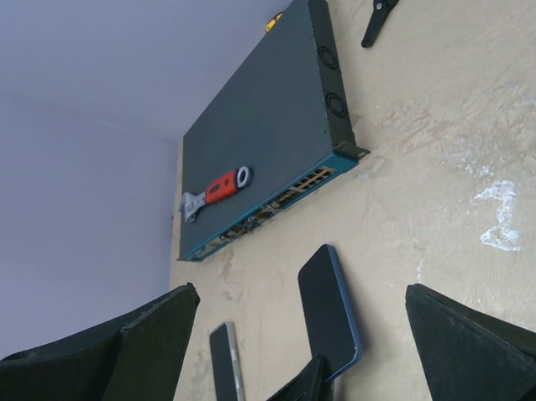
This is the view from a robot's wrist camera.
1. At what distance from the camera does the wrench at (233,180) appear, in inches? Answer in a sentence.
Relative to the camera, the wrench at (233,180) sits at a depth of 22.0 inches.
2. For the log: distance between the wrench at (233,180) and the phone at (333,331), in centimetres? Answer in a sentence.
distance from the wrench at (233,180) to the phone at (333,331) is roughly 27.9 centimetres
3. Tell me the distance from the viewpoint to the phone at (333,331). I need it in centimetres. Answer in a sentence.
The camera is separated from the phone at (333,331) by 39.3 centimetres.
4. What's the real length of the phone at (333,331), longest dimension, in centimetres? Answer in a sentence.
The true length of the phone at (333,331), not its pixel size, is 13.8 centimetres.
